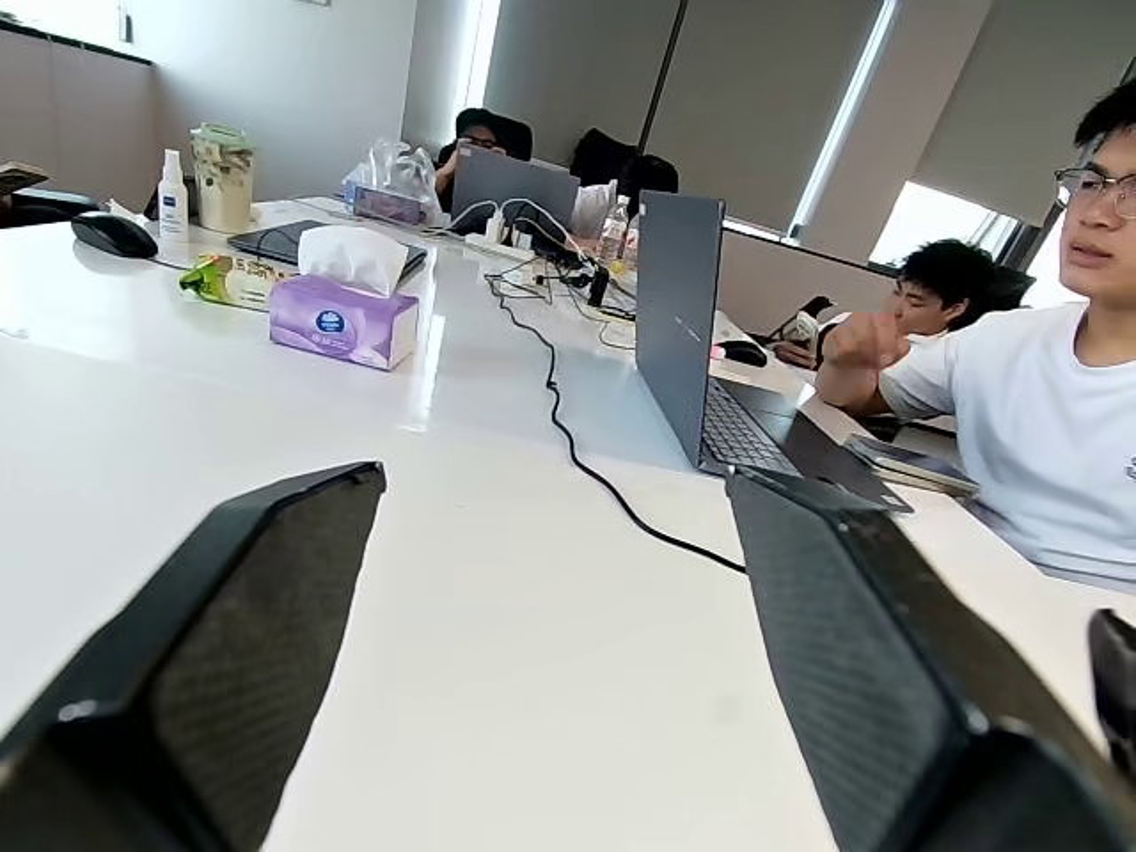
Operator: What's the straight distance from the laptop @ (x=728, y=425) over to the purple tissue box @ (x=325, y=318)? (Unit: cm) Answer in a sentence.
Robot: The laptop @ (x=728, y=425) and the purple tissue box @ (x=325, y=318) sit about 45.8 cm from each other.
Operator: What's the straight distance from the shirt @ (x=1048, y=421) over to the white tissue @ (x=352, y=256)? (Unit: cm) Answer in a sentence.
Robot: The shirt @ (x=1048, y=421) and the white tissue @ (x=352, y=256) sit about 85.0 cm from each other.
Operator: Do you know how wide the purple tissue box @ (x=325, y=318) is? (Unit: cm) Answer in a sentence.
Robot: The estimated width of the purple tissue box @ (x=325, y=318) is 6.9 cm.
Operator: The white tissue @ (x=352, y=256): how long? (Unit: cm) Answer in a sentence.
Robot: Along its longest axis, the white tissue @ (x=352, y=256) measures 10.5 cm.
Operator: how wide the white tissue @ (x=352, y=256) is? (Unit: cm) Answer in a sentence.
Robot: The estimated width of the white tissue @ (x=352, y=256) is 5.7 cm.
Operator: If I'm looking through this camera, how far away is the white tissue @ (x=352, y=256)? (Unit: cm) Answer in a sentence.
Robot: The distance between the lens and the white tissue @ (x=352, y=256) is 53.9 cm.
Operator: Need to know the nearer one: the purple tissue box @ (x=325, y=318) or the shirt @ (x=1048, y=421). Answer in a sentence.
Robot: Checking the purple tissue box @ (x=325, y=318) against the shirt @ (x=1048, y=421), the one with less depth is the purple tissue box.
